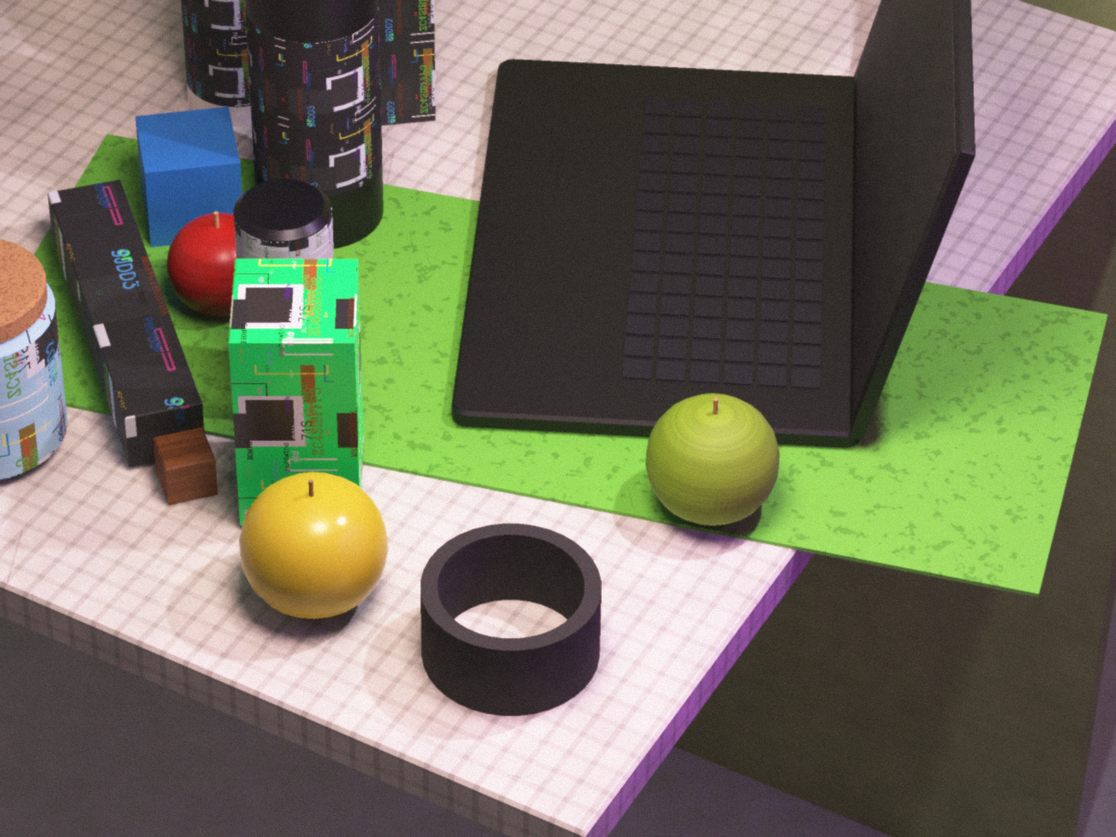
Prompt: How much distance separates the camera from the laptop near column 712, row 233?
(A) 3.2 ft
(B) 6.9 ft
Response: B

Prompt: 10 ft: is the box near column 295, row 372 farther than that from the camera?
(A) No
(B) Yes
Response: A

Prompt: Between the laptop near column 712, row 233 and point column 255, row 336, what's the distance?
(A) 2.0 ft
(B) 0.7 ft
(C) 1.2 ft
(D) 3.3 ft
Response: C

